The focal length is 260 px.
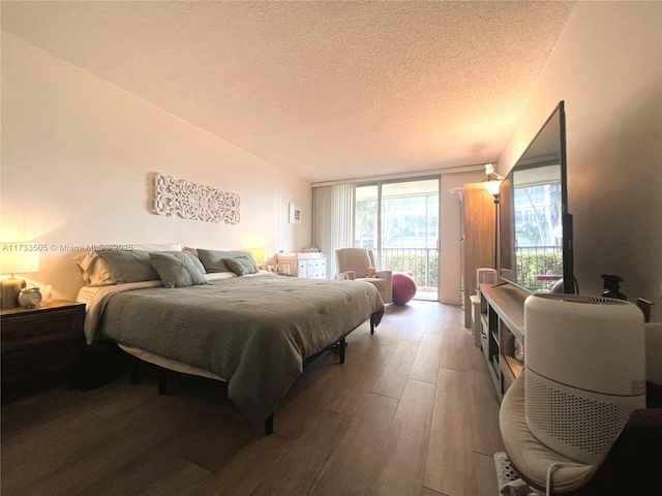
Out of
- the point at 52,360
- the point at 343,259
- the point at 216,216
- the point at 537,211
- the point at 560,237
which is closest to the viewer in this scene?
the point at 560,237

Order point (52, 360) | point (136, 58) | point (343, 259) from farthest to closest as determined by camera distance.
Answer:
point (343, 259), point (136, 58), point (52, 360)

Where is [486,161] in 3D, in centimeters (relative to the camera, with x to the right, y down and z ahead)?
(265, -147, 437)

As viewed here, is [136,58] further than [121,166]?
No

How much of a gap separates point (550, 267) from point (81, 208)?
137 inches

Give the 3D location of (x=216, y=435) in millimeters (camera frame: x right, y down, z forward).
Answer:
(-588, 966, 1320)

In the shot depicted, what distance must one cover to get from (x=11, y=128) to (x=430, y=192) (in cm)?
618

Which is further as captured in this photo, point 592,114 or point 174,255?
point 174,255

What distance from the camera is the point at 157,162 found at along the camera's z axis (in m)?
2.84

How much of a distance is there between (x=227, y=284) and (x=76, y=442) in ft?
4.47

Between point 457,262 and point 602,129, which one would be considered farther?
point 457,262

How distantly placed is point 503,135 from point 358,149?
6.33ft

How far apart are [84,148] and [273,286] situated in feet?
6.79

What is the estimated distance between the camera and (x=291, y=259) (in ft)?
14.5

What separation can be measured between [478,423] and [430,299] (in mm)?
3896

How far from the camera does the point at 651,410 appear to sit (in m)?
0.45

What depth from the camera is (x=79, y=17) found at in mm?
1716

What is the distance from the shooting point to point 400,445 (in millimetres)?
1259

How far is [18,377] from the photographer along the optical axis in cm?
157

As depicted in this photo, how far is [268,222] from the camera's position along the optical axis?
4539 millimetres

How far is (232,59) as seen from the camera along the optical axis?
2061 mm

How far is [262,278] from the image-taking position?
2.98 metres

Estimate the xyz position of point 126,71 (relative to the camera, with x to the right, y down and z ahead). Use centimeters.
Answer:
(-179, -154, 224)
